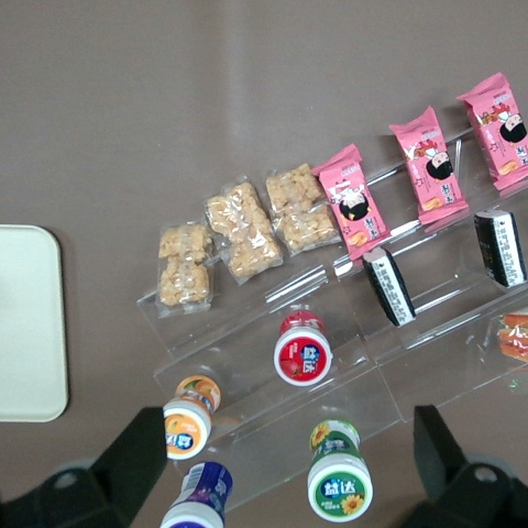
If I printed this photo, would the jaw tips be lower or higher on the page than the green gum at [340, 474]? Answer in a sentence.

The jaw tips are higher in the photo.

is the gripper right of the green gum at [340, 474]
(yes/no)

No.

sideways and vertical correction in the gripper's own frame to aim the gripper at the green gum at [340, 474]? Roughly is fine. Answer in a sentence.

The sideways and vertical offset from the gripper's axis to the green gum at [340, 474] is 3 centimetres right and 15 centimetres down.

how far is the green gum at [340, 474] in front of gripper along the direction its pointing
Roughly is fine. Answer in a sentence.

Along the gripper's pointing direction, the green gum at [340, 474] lies ahead of the fingertips by 18 centimetres.

